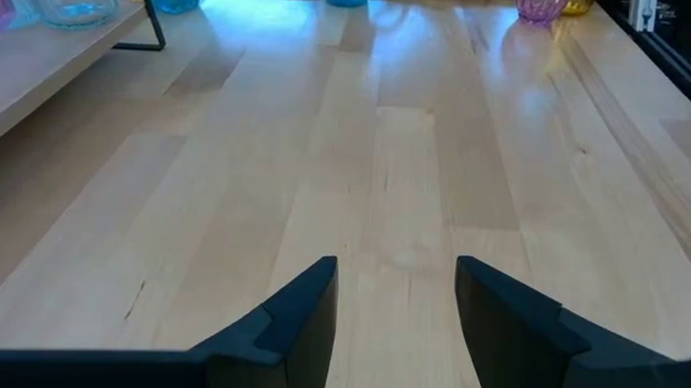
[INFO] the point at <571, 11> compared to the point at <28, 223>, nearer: the point at <28, 223>
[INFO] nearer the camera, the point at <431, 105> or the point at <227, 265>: the point at <227, 265>
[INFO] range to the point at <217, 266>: 219 millimetres
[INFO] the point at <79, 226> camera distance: 241 millimetres
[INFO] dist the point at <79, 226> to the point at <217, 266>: 94 millimetres
